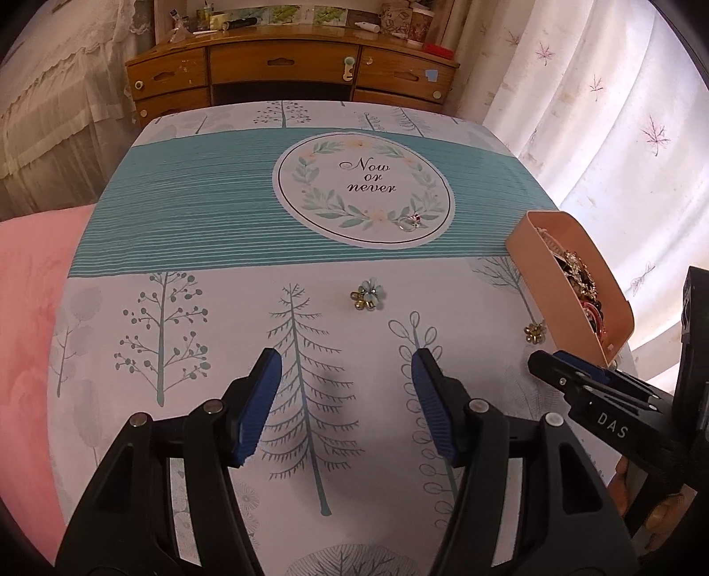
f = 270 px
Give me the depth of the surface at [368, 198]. 27.0 centimeters.
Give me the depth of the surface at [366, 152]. 31.9 centimeters.
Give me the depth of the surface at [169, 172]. 25.7 centimeters.
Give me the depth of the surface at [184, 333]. 16.8 centimeters.
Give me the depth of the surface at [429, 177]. 31.2 centimeters.
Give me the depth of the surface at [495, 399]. 17.4 centimeters.
